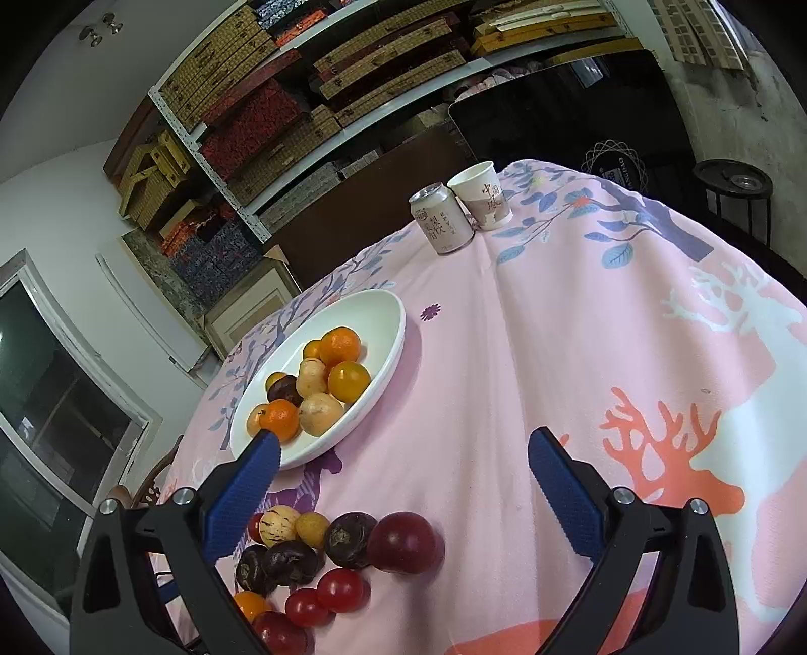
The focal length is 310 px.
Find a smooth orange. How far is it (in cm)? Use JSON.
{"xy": [340, 344], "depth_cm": 31.5}
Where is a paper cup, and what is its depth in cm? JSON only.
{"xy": [477, 185], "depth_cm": 35.7}
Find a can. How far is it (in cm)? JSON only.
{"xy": [438, 214], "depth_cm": 38.4}
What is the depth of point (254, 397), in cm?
38.3
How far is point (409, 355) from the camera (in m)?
0.30
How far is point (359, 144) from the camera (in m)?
1.07
